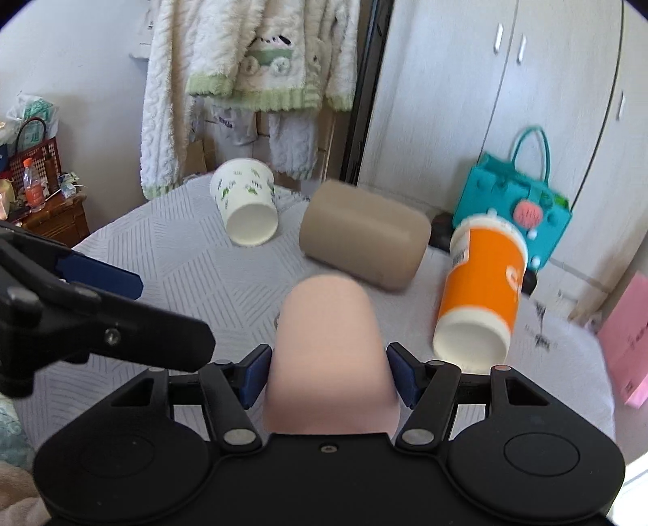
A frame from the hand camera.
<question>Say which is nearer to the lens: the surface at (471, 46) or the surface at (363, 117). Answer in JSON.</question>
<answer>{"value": "surface at (471, 46)"}</answer>
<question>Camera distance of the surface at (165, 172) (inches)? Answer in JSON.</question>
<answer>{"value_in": 30.3}</answer>
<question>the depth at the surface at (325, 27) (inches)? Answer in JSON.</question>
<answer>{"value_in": 23.8}</answer>
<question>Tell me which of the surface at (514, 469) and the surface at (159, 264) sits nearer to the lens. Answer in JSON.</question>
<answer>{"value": "surface at (514, 469)"}</answer>
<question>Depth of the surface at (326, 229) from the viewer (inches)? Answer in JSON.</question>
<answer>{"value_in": 9.8}</answer>
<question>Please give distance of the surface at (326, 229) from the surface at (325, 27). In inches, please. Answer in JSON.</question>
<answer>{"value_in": 29.1}</answer>
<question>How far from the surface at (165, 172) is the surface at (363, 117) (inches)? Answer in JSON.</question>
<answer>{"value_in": 26.2}</answer>
